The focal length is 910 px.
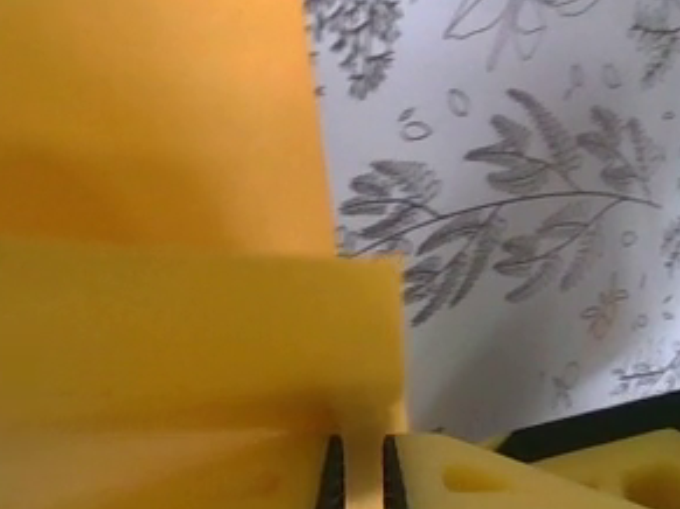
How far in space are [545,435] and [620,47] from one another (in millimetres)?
75

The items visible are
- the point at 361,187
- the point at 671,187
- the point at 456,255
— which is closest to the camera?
the point at 361,187

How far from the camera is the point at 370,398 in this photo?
0.302 ft

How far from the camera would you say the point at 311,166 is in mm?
108

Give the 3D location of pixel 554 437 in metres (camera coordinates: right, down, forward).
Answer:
(0.030, 0.025, 0.132)

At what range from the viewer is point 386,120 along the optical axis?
12.1cm

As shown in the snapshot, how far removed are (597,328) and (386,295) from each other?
10.5 cm

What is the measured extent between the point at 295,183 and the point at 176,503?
0.04 meters

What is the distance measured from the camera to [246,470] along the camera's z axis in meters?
0.08

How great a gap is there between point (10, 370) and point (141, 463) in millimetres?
18

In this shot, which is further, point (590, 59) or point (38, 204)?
point (590, 59)

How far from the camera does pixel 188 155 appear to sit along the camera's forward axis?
0.09 m

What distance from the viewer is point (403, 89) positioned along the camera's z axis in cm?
12.2

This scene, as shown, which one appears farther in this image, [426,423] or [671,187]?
[671,187]

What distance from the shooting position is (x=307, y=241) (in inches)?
4.31

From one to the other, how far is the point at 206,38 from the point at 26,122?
0.063ft

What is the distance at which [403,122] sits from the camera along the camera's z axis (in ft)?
0.41

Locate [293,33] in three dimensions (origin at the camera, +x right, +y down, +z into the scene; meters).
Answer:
(-0.005, -0.023, 0.094)

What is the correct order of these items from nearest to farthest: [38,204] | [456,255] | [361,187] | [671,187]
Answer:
1. [38,204]
2. [361,187]
3. [456,255]
4. [671,187]

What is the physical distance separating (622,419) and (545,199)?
4.3cm

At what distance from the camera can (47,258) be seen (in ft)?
0.23

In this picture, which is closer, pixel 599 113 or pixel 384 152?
pixel 384 152

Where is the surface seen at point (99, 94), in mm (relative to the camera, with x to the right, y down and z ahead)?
(-21, -14, 78)
